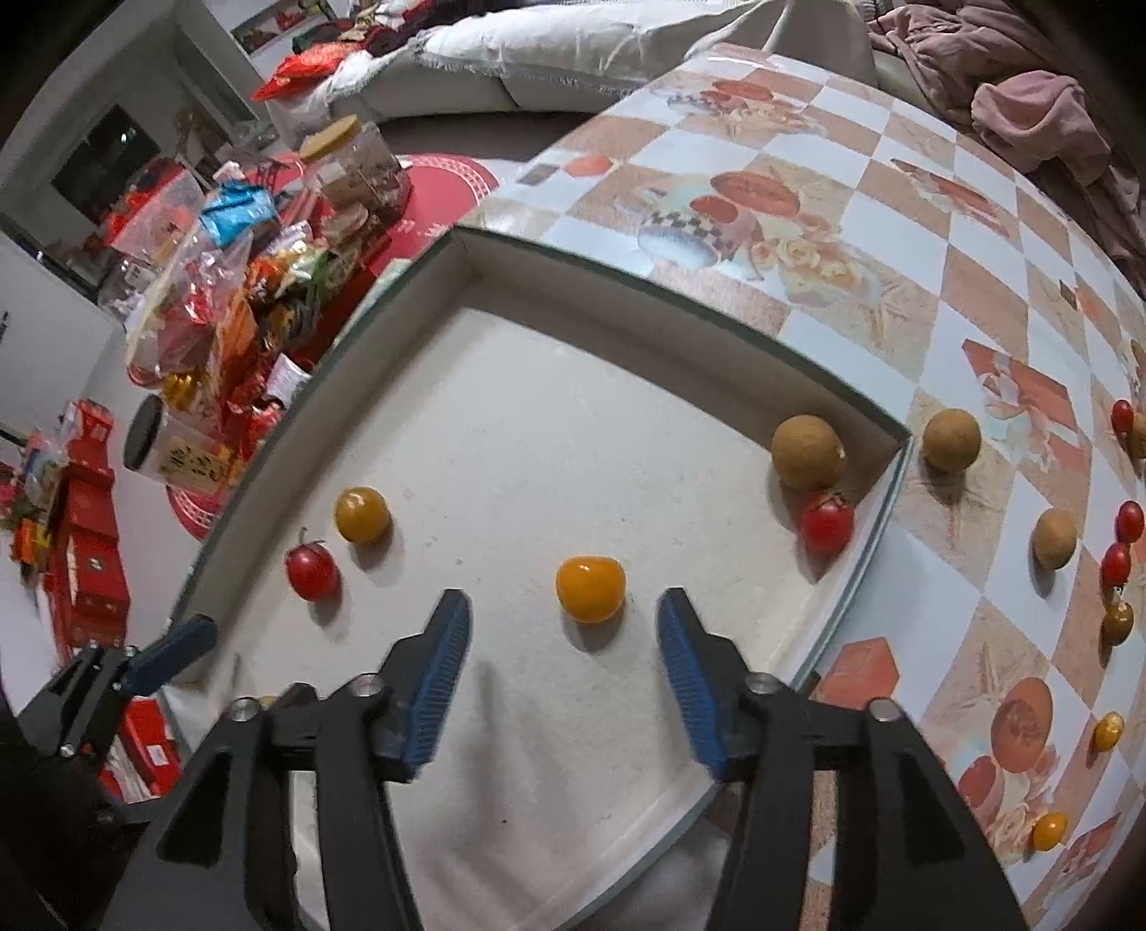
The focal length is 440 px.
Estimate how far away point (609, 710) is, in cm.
13.2
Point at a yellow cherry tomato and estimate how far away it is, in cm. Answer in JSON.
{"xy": [591, 583], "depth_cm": 12.8}
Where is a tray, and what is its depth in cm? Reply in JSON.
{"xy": [535, 405], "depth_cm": 17.4}
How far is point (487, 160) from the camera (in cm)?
112.4
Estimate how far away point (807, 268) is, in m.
0.17
